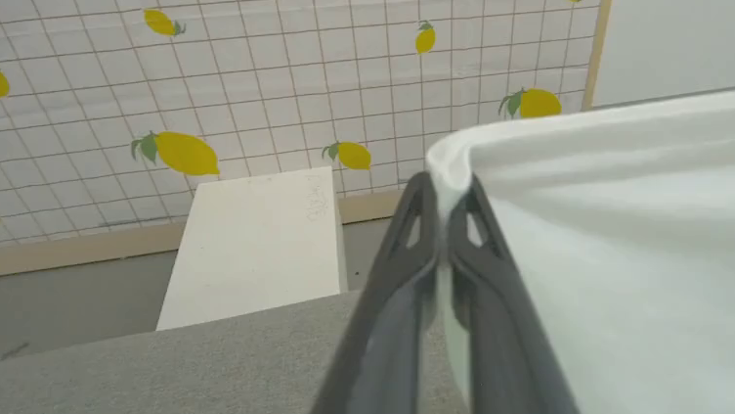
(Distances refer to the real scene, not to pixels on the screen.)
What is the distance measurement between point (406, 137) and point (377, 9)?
0.233 m

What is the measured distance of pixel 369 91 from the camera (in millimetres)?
765

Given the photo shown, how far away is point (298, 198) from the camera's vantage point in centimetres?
80.3

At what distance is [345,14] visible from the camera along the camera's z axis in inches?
26.70

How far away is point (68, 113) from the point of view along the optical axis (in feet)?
2.421

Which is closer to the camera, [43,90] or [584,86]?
[43,90]

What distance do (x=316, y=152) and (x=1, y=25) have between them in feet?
1.486

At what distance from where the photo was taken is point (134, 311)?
850 mm

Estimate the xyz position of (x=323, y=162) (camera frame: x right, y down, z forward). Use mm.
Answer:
(-77, -79, 849)

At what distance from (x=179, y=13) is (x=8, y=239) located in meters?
0.522

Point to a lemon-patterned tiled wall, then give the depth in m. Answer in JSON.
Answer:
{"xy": [194, 14], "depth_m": 0.660}

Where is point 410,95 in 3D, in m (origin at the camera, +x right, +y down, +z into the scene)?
(0.070, -0.184, 0.777)

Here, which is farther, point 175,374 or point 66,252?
point 66,252

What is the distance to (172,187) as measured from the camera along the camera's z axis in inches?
33.34

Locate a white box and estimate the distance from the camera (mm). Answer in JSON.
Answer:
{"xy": [252, 248], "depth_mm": 730}

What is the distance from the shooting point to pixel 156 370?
33.9 cm

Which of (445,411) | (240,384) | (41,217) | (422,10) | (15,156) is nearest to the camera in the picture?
(445,411)

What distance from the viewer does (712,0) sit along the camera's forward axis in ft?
2.900

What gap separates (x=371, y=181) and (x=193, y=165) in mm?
300
